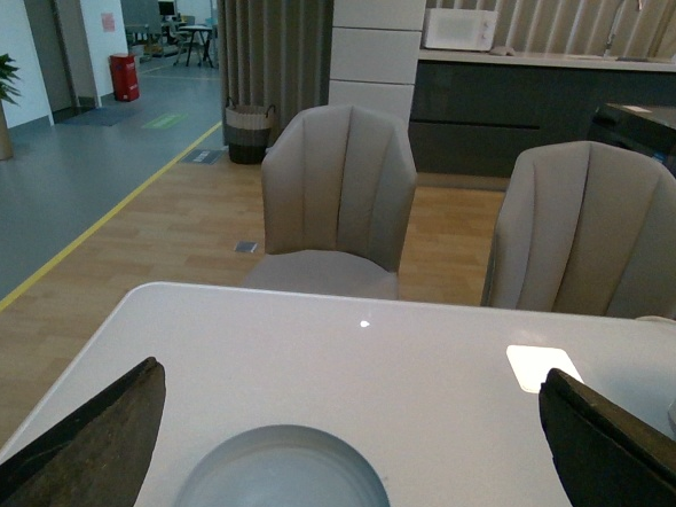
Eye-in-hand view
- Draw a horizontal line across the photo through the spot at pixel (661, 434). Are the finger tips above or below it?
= above
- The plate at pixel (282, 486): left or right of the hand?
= left
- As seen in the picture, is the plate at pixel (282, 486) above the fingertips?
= no
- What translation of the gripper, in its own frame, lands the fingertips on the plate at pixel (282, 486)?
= left by 1.4 inches; down by 13.3 inches; forward by 8.5 inches
